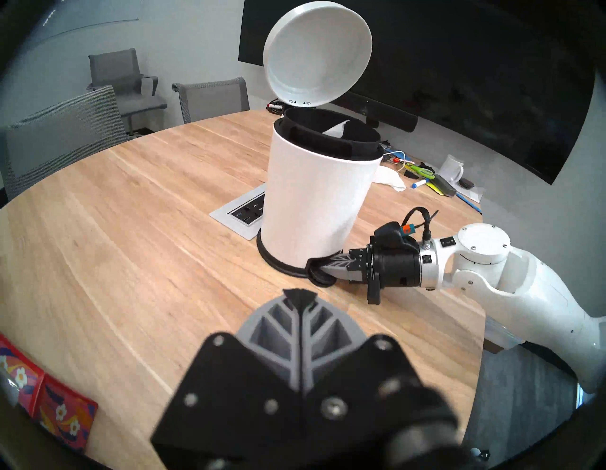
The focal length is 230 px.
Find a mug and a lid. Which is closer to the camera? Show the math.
Mug: pixel (451, 170), depth ≈ 93.0 cm
Lid: pixel (318, 48), depth ≈ 33.6 cm
Comparison: 33.6 < 93.0
Answer: lid
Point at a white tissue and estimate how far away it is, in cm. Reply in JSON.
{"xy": [386, 175], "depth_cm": 78.8}
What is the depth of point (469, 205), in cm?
83.3
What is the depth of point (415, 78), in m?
0.83
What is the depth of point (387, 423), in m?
0.05
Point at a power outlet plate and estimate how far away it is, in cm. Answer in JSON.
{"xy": [240, 214], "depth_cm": 52.2}
